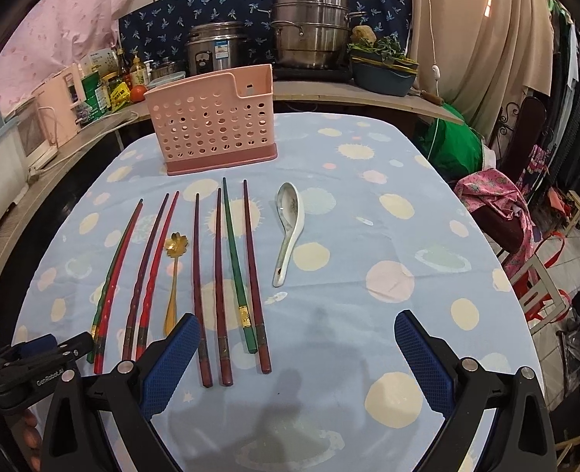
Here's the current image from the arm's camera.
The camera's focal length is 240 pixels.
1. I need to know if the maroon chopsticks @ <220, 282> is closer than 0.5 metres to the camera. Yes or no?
Yes
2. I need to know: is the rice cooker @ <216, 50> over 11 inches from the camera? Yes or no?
Yes
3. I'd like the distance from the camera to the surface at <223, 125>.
304 millimetres
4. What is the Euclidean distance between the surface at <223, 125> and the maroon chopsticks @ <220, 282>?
222 millimetres
